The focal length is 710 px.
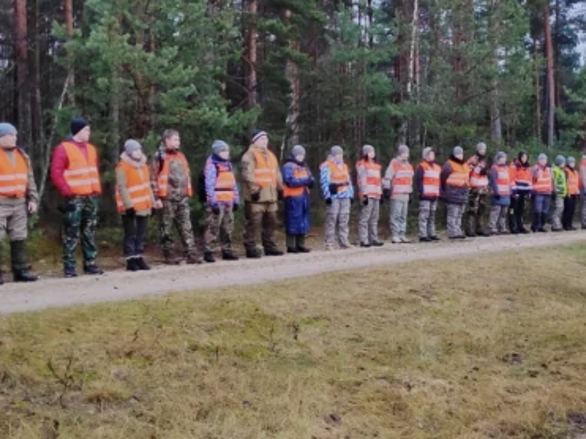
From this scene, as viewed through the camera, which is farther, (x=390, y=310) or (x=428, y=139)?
(x=428, y=139)

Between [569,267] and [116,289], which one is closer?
[116,289]

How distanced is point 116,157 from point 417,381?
9576 millimetres

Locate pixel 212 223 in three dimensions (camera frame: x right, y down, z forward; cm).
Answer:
(-136, 7, 1242)

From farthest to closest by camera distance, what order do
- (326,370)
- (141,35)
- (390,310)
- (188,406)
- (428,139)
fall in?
(428,139) > (141,35) > (390,310) > (326,370) > (188,406)

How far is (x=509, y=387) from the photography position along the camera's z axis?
600cm

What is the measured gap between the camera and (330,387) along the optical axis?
5713 millimetres

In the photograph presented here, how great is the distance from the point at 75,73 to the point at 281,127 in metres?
6.85

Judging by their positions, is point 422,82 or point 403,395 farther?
point 422,82

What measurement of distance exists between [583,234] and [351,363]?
47.1 feet

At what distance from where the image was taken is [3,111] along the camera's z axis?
30753 millimetres

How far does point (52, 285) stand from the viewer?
374 inches

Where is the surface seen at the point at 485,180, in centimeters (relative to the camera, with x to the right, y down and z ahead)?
(485, -98, 1756)

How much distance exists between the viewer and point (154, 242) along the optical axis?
14.6 meters

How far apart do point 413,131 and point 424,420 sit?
55.9 ft

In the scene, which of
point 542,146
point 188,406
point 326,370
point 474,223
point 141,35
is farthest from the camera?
point 542,146

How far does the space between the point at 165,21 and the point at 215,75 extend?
7.11 ft

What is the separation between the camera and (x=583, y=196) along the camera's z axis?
71.9ft

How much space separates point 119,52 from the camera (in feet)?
41.0

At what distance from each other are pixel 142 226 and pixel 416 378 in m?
6.44

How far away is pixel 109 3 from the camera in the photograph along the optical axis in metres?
13.1

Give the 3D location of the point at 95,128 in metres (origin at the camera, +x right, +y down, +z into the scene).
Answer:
(-3.78, -1.75, 14.22)

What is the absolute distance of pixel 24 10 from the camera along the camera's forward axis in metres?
17.2
